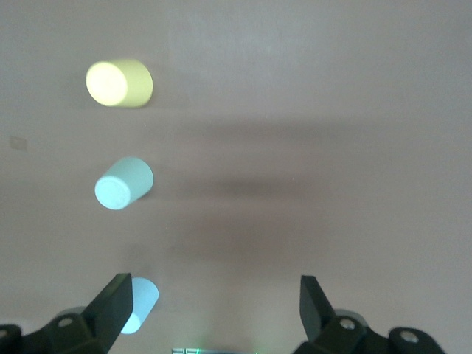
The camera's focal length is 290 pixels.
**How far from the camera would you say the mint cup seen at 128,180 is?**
That's 444 millimeters.

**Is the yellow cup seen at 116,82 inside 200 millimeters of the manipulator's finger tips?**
no

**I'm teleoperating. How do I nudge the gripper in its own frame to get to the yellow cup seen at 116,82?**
In the end effector's own frame, reaching the yellow cup seen at 116,82 takes a move of 150 millimeters to the left, 162 millimeters up and 242 millimeters forward.

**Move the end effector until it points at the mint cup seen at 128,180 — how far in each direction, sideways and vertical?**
That's 157 millimeters to the left and 24 millimeters up.

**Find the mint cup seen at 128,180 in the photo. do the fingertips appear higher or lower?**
The fingertips are lower in the photo.

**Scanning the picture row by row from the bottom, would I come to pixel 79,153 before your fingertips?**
No.

